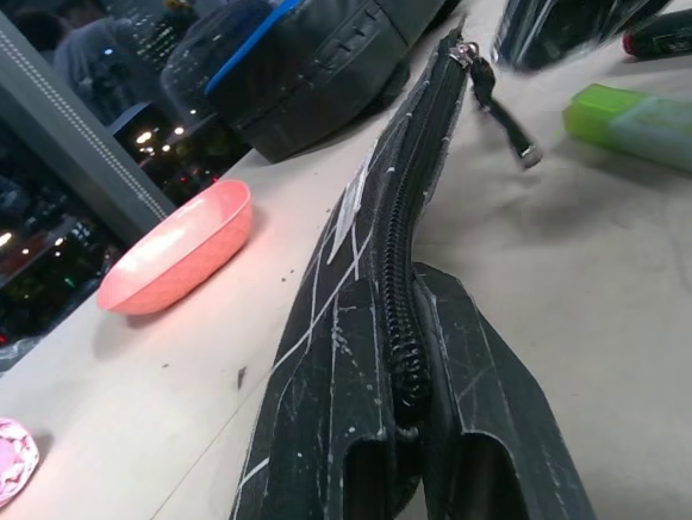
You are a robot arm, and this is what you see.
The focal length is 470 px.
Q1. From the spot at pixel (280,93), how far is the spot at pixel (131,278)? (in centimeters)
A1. It comes to 21.6 cm.

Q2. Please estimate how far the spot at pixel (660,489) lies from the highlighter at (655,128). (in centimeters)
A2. Straight line: 13.9 cm.

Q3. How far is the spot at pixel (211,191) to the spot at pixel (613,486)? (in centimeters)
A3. That's roughly 41.6 cm.

